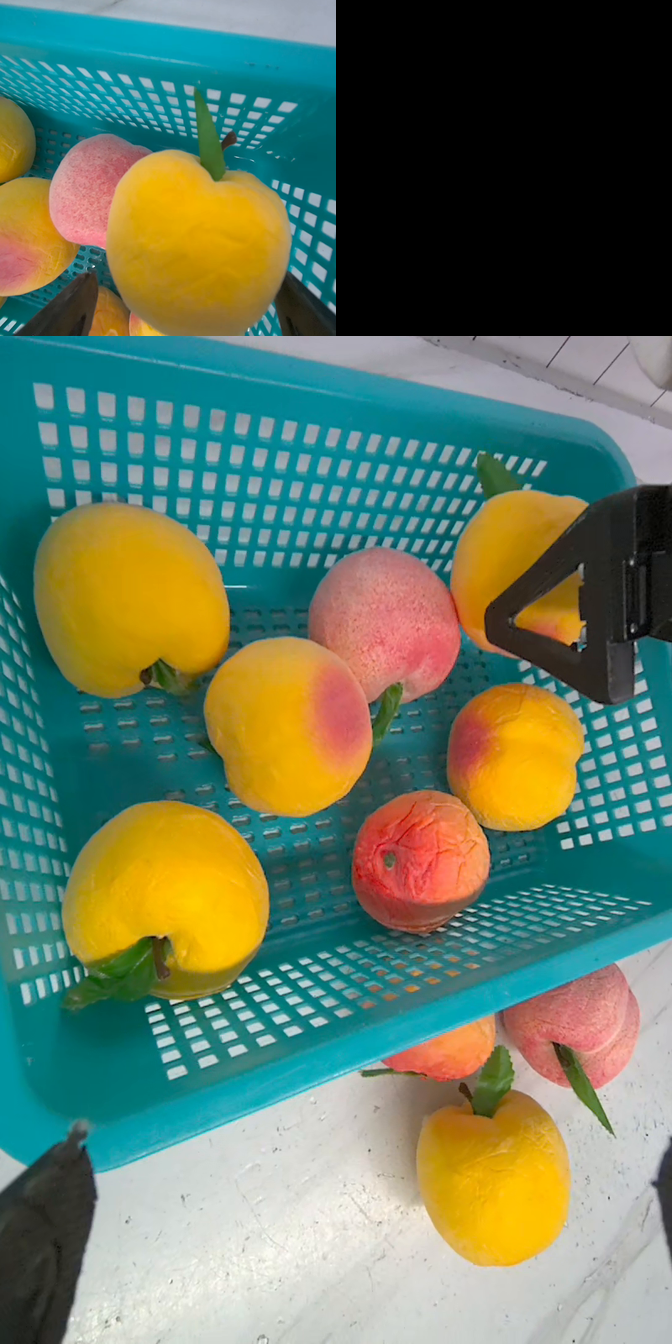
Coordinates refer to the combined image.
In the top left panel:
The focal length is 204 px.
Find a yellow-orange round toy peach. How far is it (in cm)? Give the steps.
Pixel: (196, 245)
Edges: (130, 168), (267, 308)
Apparent size = sqrt((267 - 130)^2 + (308 - 168)^2) = 196 px
True size: about 7.1 cm
Distance from the camera = focal length * true size / apparent size = 204 * 7.1 / 196 = 7.4 cm
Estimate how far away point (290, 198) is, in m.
0.131
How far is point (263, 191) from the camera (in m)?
0.081
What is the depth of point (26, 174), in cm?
20.2
